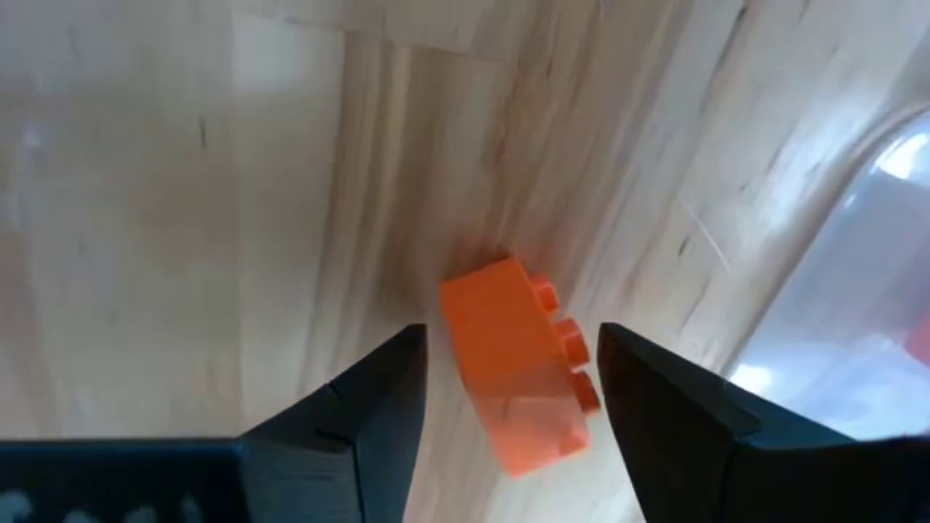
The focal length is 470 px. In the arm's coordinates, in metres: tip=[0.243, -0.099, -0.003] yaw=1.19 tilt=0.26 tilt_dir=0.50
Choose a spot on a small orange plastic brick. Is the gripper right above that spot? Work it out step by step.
Small orange plastic brick: pixel (516, 376)
Going straight down, the gripper lands at: (519, 343)
Error right in the picture ≈ -0.006 m
Error up in the picture ≈ 0.007 m (measured parallel to the ground, though from here the point appears below the landing spot)
Picture right, in the arm's axes = (cos(yaw), sin(yaw)) = (cos(1.19), sin(1.19)) = (0.372, 0.928)
Picture up, in the arm's axes = (-sin(yaw), cos(yaw)) = (-0.928, 0.372)
Move = error right × picture right + error up × picture up = -0.006 × (0.372, 0.928) + 0.007 × (-0.928, 0.372) = (-0.009, -0.003) m
Goal = tip + move = (0.243, -0.099) + (-0.009, -0.003) = (0.234, -0.102) m
Length of the move = √((-0.009)² + (-0.003)²) = 0.009 m
Lined up (within 0.02 m)? 0.009 < 0.02, so yes
